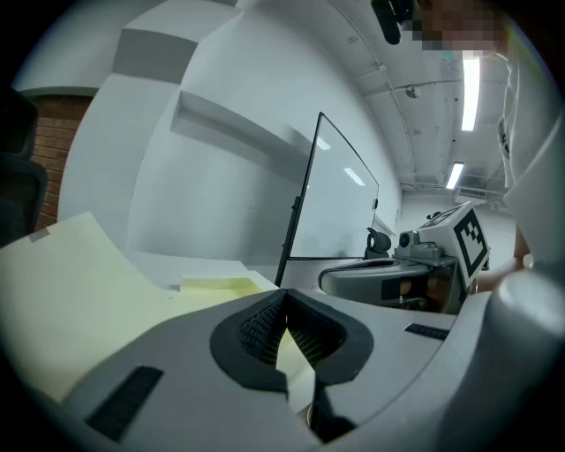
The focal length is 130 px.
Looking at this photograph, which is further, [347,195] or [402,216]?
[402,216]

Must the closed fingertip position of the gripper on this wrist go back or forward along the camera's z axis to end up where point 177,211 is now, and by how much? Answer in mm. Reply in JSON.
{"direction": "forward", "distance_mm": 460}

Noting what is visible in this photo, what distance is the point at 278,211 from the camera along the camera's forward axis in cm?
94.5

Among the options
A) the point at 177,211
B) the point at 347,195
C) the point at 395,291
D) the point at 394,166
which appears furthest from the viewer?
the point at 394,166

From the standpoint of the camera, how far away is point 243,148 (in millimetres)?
720

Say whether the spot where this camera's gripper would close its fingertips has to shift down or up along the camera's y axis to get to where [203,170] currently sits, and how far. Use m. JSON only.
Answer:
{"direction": "up", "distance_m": 0.338}

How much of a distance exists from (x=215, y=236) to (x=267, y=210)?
0.365m

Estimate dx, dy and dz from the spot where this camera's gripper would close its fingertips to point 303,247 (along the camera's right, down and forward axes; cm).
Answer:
(10.0, 7.3, 60.6)

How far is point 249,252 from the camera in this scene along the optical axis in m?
0.858

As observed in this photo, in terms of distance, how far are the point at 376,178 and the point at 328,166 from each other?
5.099 ft

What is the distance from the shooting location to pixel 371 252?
29.66 inches

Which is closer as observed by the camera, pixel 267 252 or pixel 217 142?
pixel 217 142

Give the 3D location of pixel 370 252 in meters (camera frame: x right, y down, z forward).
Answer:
(0.547, 0.180, 0.745)

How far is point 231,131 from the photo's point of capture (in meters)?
0.656

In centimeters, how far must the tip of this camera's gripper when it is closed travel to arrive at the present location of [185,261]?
52.9

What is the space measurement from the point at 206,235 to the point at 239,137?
1.985 feet

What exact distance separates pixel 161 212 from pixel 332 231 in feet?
3.281

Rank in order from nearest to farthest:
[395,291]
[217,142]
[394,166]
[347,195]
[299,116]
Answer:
[395,291]
[217,142]
[299,116]
[347,195]
[394,166]

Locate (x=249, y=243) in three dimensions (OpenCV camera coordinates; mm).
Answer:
(-222, 122, 847)

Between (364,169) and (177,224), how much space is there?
1.455 m

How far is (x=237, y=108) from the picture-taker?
514 mm

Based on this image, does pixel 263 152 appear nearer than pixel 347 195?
Yes

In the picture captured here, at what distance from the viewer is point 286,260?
648mm

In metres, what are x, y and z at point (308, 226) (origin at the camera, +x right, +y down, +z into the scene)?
(0.136, 0.011, 0.714)

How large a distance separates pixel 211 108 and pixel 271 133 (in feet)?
1.129

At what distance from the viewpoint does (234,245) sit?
788mm

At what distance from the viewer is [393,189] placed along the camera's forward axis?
2611 millimetres
